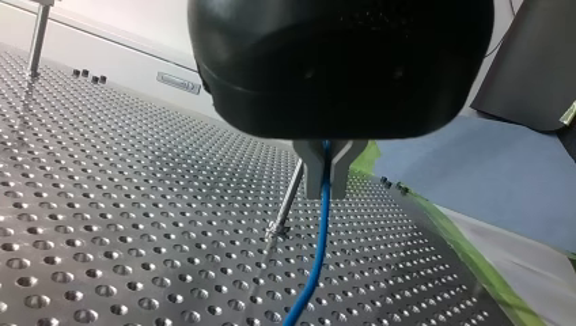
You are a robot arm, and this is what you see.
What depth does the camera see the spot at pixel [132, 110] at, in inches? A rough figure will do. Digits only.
21

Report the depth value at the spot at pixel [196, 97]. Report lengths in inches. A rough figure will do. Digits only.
45

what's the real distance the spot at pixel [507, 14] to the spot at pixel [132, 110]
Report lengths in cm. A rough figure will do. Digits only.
120

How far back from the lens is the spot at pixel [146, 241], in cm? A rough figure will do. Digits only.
25

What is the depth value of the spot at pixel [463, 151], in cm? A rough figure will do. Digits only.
104

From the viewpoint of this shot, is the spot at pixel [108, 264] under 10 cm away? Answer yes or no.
No

